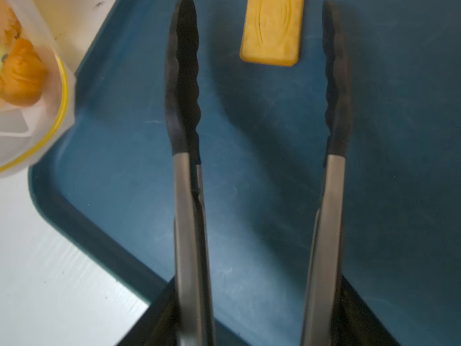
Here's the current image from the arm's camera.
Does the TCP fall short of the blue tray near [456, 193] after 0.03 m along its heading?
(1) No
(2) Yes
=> (2)
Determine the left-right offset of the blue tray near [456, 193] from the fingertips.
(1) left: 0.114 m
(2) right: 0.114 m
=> (2)
